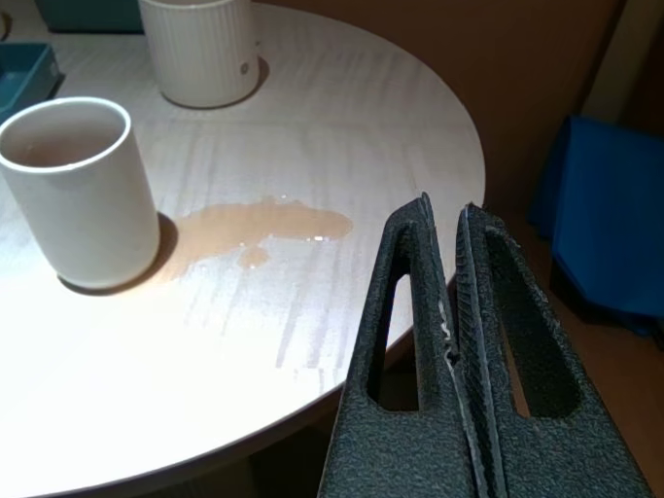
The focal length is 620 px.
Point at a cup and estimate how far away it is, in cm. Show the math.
Position in the image: (178, 20)
Edge pixels: (149, 42), (253, 28)
Size in the image = sqrt((253 - 149)^2 + (42 - 28)^2) = 105 px
Actual size: about 8.6 cm
Distance = focal length * actual size / size in the image = 620 * 8.6 / 105 = 50.8 cm
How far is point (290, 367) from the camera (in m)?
0.354
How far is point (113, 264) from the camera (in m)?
0.377
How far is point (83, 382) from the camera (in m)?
0.343
